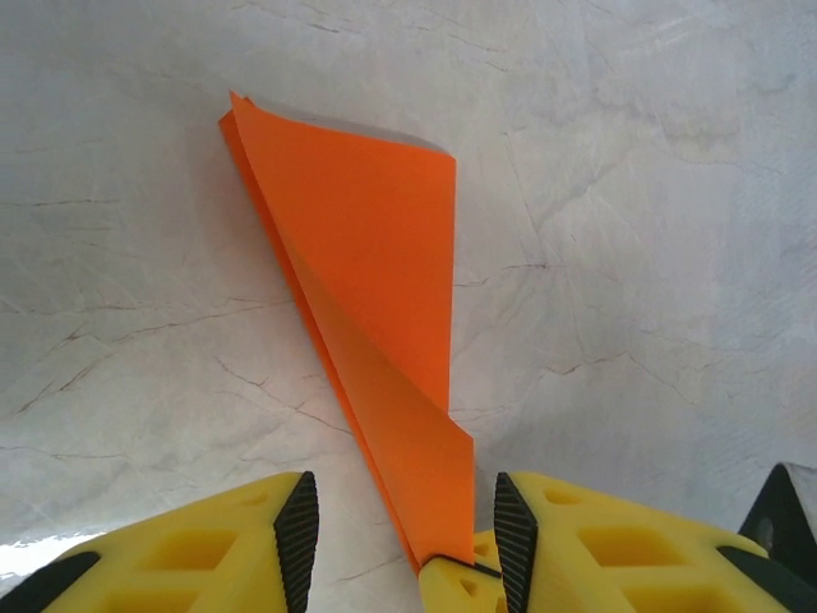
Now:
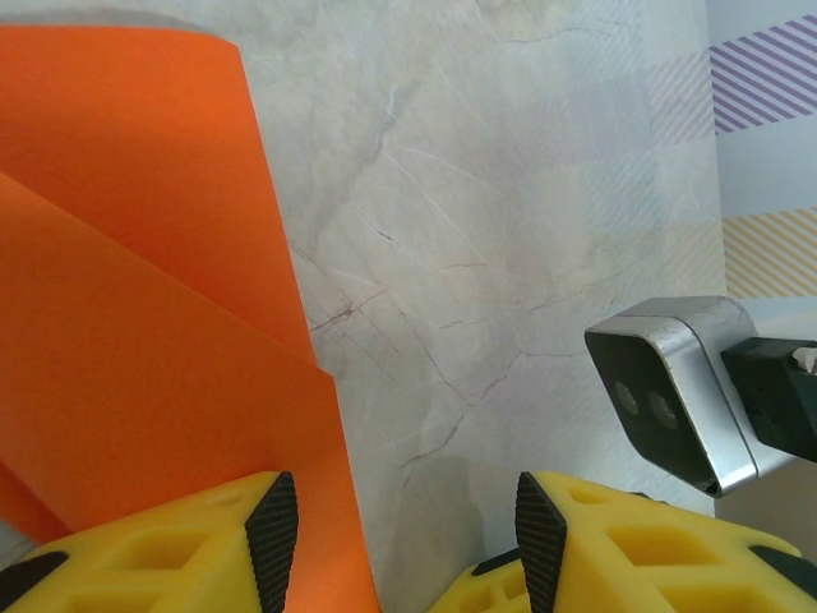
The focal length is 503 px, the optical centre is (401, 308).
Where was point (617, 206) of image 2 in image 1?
[731, 298]
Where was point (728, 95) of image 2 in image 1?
out of view
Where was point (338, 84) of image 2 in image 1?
[576, 152]
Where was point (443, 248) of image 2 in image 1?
[600, 260]
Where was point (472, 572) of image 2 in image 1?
moved
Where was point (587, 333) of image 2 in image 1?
moved
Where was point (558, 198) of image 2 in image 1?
[683, 269]
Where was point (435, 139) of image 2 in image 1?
[615, 198]
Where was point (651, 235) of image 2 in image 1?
[757, 337]
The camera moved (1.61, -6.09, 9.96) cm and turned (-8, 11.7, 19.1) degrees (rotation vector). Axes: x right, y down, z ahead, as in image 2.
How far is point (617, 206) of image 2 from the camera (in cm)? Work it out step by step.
In image 1: (731, 298)
Lens distortion: small
With the camera's turn undone = (731, 298) rotated by (8, -11.7, -19.1) degrees = (577, 149)
Disparity in y = 149 - 206 = -57 px
Pixels from centre = 149 - 308 = -159 px
Depth = (focal length · move down - pixels from centre · move ahead) / disparity = (503 · (-6.09) - (-159) · 9.96) / (-57) = (-3063.27 - (-1583.64)) / (-57) = -1479.63 / (-57) = 26.0 cm
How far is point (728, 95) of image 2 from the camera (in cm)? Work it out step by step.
In image 1: out of view, so can't triangulate
Depth ≈ 50.4 cm
